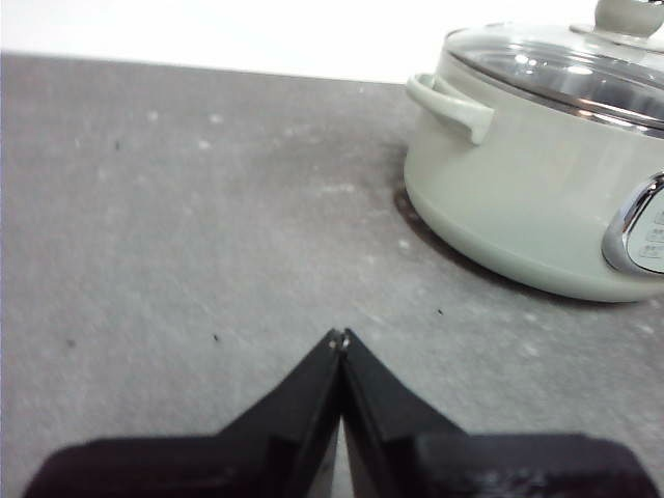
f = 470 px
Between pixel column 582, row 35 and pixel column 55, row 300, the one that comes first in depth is pixel column 55, row 300.
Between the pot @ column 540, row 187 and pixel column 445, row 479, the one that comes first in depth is pixel column 445, row 479.
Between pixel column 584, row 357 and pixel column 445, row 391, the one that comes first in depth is pixel column 445, row 391.
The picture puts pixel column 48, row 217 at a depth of 32.5 centimetres.
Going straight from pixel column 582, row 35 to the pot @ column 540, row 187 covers 12.8 centimetres.
